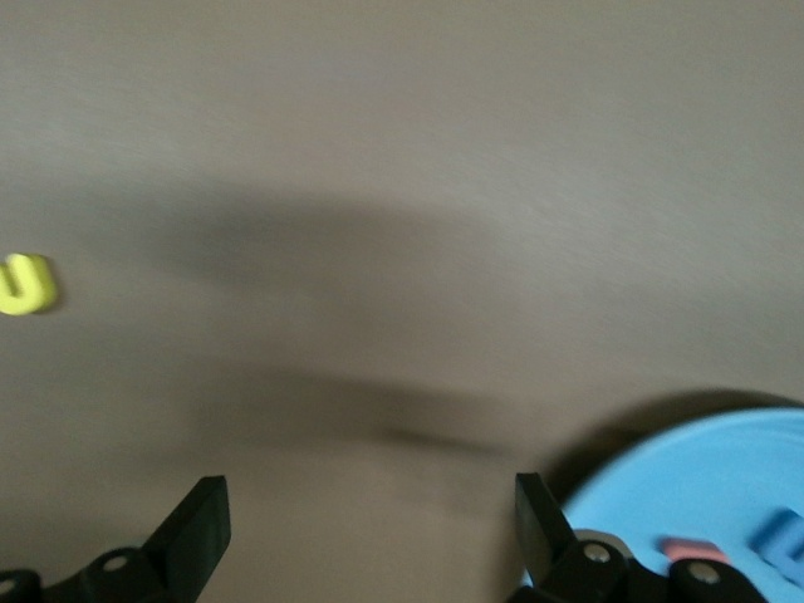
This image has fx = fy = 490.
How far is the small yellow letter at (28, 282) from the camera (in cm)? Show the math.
Real span ≈ 2.5 cm
Opposite edges: (28, 255), (28, 313)
Span in pixels = 313 - 255 = 58 px
Distance = focal length · real span / span in pixels = 490 · 2.5 / 58 = 21.1 cm
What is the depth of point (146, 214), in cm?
20.6
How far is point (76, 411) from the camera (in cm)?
22.1
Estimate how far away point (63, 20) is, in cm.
19.5
